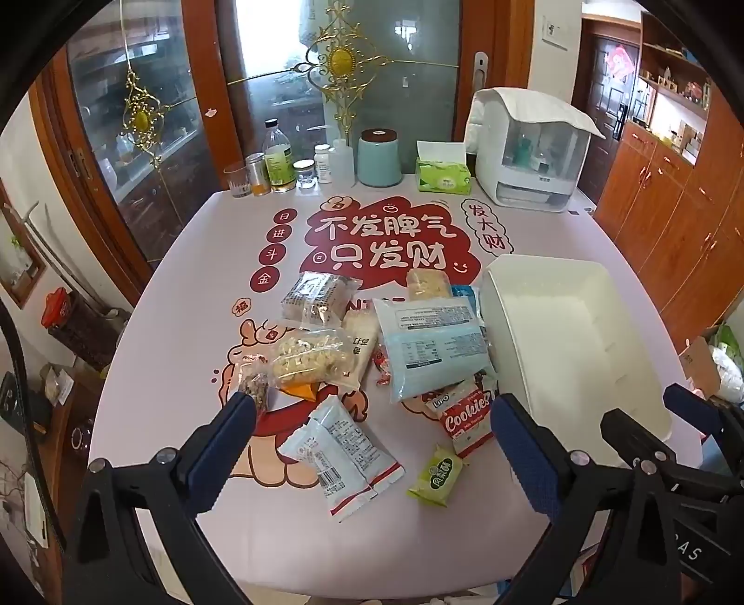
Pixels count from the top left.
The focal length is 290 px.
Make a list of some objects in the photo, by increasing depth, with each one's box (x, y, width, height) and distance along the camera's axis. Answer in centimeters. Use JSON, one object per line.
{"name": "white snack packet", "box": [278, 419, 98, 103], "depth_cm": 25.1}
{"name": "green snack packet", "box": [408, 444, 55, 63], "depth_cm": 26.5}
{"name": "white snack packet", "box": [310, 396, 95, 98], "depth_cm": 27.9}
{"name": "clear bag of snacks", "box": [270, 329, 85, 61], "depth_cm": 32.9}
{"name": "white snack packet", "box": [373, 297, 119, 106], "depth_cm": 33.1}
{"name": "clear bag of snacks", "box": [227, 355, 43, 60], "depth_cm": 33.9}
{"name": "clear bag of snacks", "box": [281, 272, 80, 57], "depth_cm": 38.1}
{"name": "white plastic bin", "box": [481, 255, 190, 210], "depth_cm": 38.2}
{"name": "white snack packet", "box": [326, 309, 53, 83], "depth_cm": 38.7}
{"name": "clear bag of snacks", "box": [406, 268, 46, 32], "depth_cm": 42.0}
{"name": "plastic bottle with green label", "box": [263, 119, 33, 73], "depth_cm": 59.8}
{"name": "green tissue pack", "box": [416, 141, 56, 54], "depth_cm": 61.0}
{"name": "teal canister", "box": [357, 128, 45, 59], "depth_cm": 61.7}
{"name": "clear drinking glass", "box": [224, 161, 27, 37], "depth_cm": 63.8}

